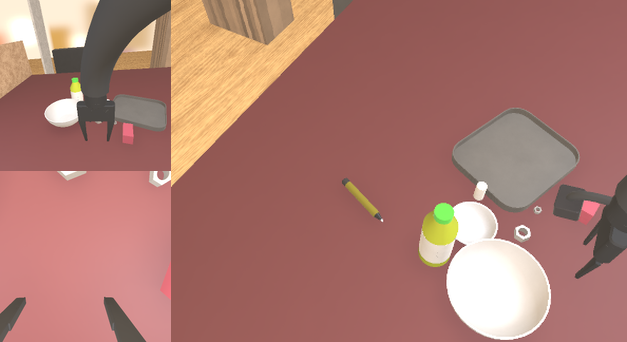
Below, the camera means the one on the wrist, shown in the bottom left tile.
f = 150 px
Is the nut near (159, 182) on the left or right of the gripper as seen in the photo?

right

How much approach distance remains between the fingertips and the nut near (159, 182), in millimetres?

8

